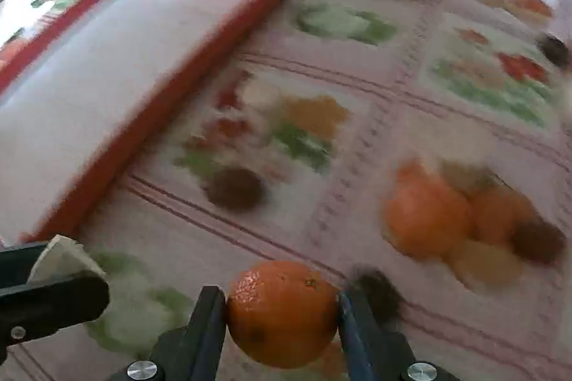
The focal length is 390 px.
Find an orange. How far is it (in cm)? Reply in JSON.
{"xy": [281, 307], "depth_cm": 10.9}
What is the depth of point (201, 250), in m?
0.19
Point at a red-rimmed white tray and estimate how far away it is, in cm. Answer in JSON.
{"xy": [62, 117], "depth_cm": 26.2}
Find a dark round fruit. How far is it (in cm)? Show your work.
Position in the image: (235, 189)
Endpoints: (229, 210), (240, 167)
Span in pixels = √((240 − 229)² + (210 − 167)²) = 44 px
True span ≈ 2.4 cm
Depth = focal length × true span / span in pixels = 390 × 2.4 / 44 = 21.3 cm
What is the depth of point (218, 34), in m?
0.24
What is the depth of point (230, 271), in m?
0.18
